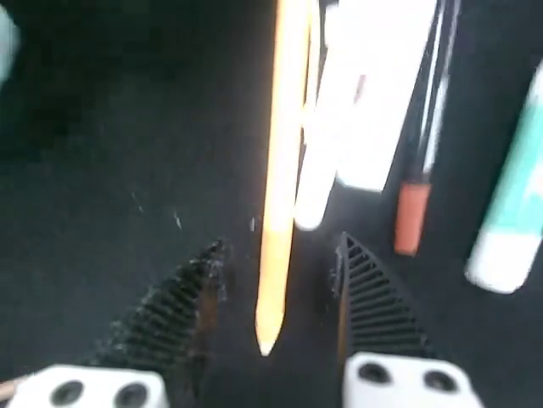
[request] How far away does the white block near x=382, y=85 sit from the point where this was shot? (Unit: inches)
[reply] Approximately 5.1 in
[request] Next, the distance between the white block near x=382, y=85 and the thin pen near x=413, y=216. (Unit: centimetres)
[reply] Approximately 5.0 cm
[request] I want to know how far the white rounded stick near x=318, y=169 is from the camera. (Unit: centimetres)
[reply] Approximately 13.7 cm
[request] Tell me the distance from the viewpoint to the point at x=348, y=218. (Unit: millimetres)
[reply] Approximately 153 mm
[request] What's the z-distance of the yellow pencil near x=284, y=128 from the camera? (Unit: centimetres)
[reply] Approximately 13.0 cm
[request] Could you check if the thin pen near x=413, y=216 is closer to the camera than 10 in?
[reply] Yes
